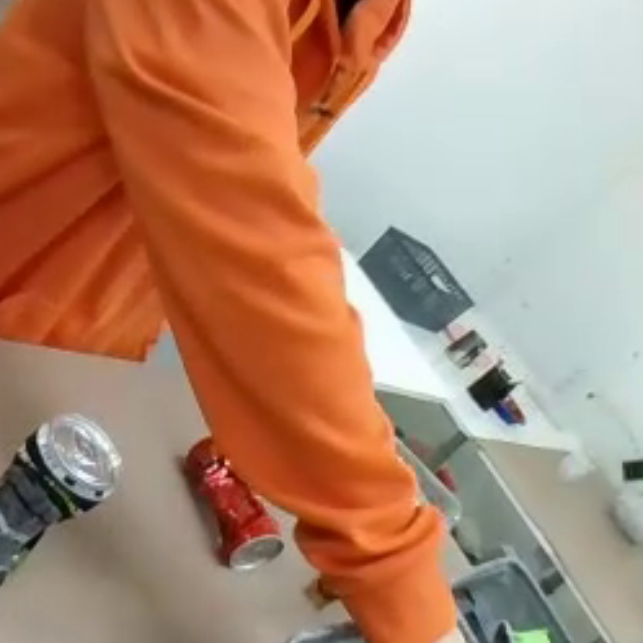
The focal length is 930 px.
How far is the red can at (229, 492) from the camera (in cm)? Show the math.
True size ≈ 12.6 cm
Edge pixels: (207, 437), (258, 564)
Size in pixels = sqrt((258 - 207)^2 + (564 - 437)^2) = 137 px
Depth = focal length * true size / size in pixels = 930 * 12.6 / 137 = 85.5 cm
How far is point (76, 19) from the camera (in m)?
0.632
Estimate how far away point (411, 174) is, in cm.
267.3
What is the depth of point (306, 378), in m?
0.582
